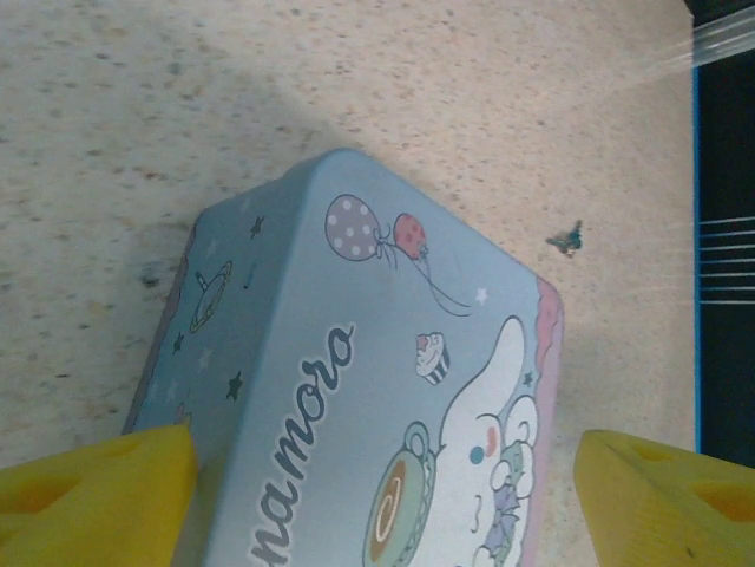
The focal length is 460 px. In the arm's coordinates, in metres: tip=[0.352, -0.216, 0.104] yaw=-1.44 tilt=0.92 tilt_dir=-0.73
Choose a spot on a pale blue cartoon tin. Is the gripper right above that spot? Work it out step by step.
Pale blue cartoon tin: pixel (355, 354)
Going straight down, the gripper lands at: (330, 435)
Offset right in the picture ≈ 0.007 m
Offset up in the picture ≈ 0.018 m
Picture right, in the arm's axes = (cos(yaw), sin(yaw)) = (cos(-1.44), sin(-1.44)) = (0.130, -0.991)
Picture up, in the arm's axes = (-sin(yaw), cos(yaw)) = (0.991, 0.130)
Move = offset right * picture right + offset up * picture up = 0.007 * (0.130, -0.991) + 0.018 * (0.991, 0.130) = (0.019, -0.005) m
New position = tip + move = (0.352, -0.216) + (0.019, -0.005) = (0.371, -0.221) m
Length of the move = sqrt(0.019^2 + (-0.005)^2) = 0.01965 m
Lined up (within 0.02 m)? 0.01965 < 0.02, so yes
